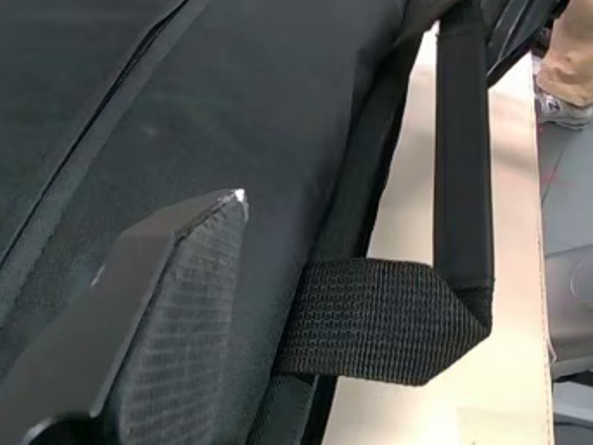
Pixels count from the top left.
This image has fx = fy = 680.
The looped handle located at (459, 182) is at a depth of 22 cm.
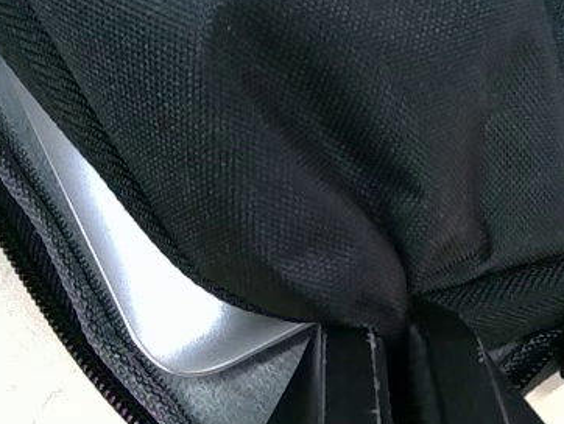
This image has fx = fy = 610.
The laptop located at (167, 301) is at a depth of 10 cm.
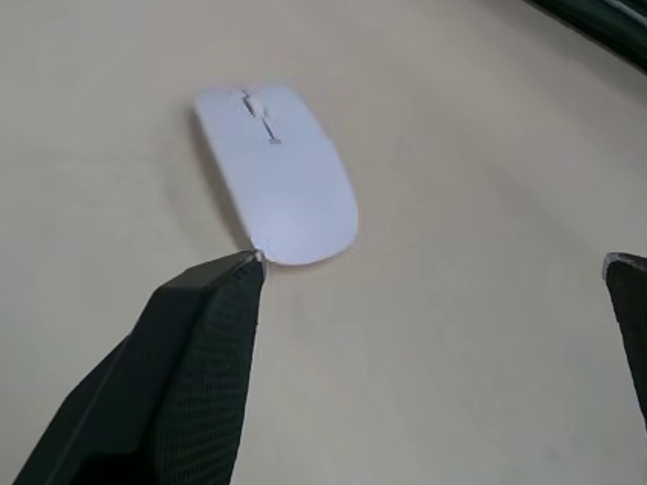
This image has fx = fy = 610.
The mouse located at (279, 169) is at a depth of 28 cm.
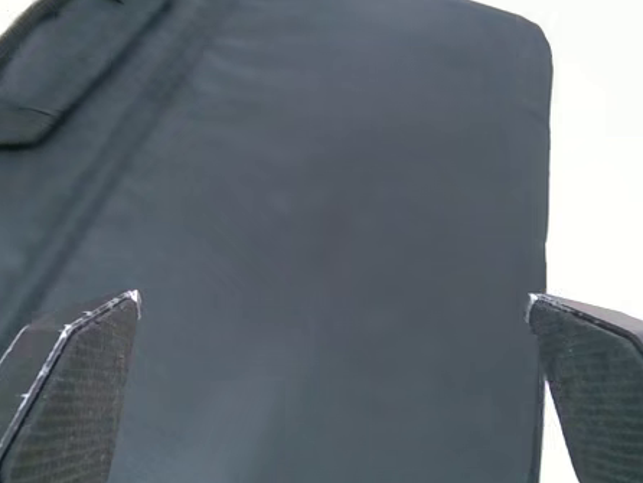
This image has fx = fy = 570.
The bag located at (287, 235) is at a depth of 25 cm.
